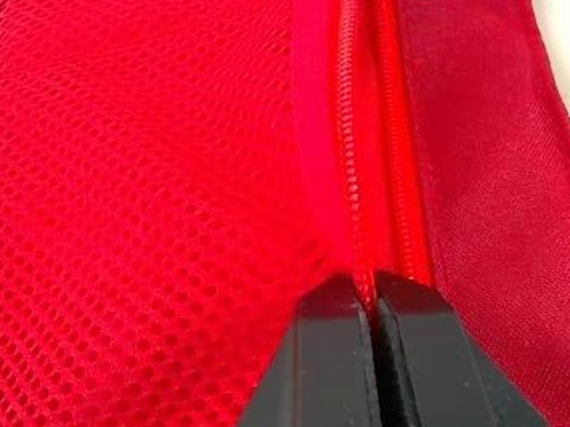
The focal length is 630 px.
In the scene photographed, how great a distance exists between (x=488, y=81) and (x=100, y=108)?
0.09 metres

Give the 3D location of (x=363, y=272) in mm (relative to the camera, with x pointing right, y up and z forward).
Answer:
(12, -9, 94)

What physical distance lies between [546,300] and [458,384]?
0.06 meters

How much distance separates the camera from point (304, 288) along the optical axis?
109mm

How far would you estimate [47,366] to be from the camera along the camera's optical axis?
11.8 cm

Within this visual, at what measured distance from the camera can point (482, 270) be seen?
0.12 m

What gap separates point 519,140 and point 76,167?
0.10m

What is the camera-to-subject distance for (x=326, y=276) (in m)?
0.11

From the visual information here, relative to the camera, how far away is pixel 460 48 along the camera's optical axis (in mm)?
145

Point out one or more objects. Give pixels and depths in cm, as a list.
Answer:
- zipper [352,105]: 11.4 cm

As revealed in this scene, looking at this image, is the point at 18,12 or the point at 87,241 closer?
the point at 87,241

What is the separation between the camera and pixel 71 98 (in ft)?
0.48

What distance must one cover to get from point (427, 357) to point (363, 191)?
0.04 m

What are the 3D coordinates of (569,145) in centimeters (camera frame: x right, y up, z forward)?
(6.0, 1.4, 13.2)

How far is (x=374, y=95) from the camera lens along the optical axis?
13.0 cm

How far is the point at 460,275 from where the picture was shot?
0.12m

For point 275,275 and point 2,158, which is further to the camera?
point 2,158
